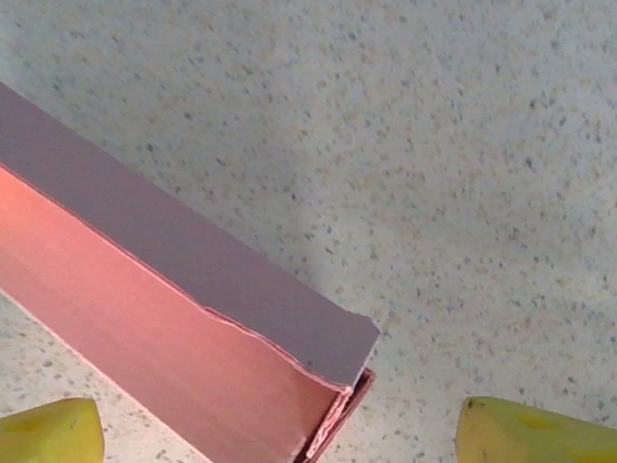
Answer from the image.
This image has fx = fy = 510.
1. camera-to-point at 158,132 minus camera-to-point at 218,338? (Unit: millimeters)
140
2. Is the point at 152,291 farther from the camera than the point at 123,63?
nope
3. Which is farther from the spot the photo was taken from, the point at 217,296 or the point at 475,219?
point at 475,219
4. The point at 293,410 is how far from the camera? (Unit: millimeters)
125
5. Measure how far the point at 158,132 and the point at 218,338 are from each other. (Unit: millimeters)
171
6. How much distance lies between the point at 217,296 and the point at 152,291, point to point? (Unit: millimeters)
23
